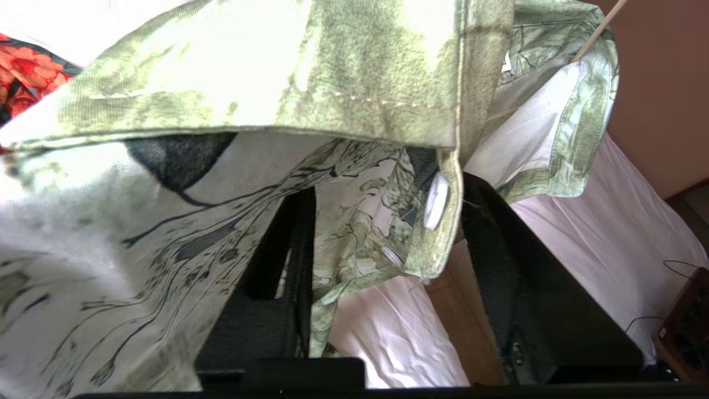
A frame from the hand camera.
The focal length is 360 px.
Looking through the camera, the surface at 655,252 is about 131.8 centimetres away.
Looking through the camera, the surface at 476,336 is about 160.7 centimetres away.
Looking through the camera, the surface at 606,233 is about 127.3 centimetres away.
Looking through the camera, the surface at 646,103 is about 191.5 centimetres away.
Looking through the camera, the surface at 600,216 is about 132.4 centimetres away.
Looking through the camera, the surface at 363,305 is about 74.8 centimetres away.
